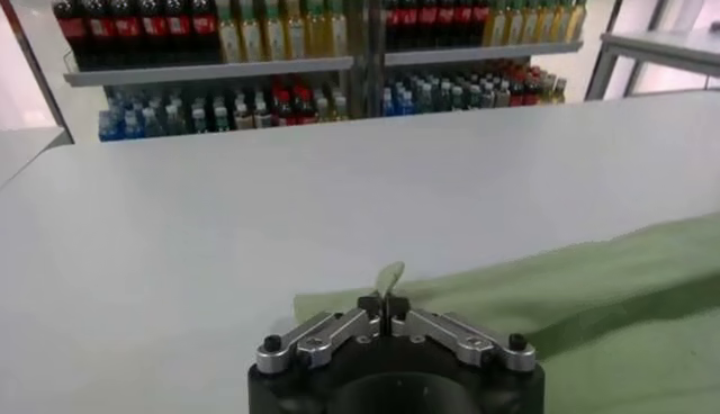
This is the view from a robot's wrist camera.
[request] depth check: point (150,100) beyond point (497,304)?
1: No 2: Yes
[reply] 2
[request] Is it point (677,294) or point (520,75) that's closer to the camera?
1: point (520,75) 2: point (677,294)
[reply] 2
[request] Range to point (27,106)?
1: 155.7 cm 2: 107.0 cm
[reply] 1
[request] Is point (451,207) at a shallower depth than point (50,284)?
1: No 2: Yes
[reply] 1
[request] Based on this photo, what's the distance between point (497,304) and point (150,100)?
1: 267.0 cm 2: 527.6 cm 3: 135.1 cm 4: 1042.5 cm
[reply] 3
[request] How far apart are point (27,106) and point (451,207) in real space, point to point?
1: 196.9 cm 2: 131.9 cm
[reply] 1
